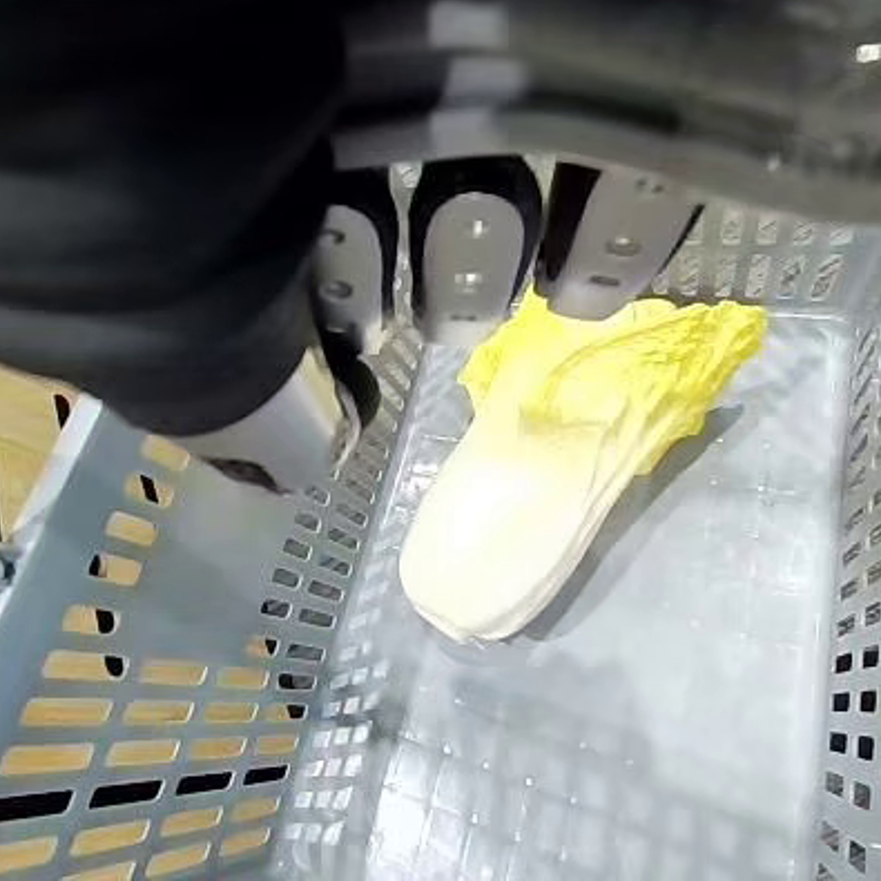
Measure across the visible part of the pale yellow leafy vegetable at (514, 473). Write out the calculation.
Real span ≈ 16.5 cm
Endpoints: (407, 595), (667, 301)
Apparent span = √((667 − 407)² + (595 − 301)²) = 392 px
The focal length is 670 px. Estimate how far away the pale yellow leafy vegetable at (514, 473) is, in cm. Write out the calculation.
Distance = focal length × real span ÷ apparent span = 670 × 16.5 ÷ 392 = 28.2 cm
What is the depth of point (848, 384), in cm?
26.8
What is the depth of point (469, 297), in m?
0.098
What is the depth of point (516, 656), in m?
0.294
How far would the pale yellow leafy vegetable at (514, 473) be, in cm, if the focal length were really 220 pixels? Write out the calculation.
Distance = focal length × real span ÷ apparent span = 220 × 16.5 ÷ 392 = 9.3 cm
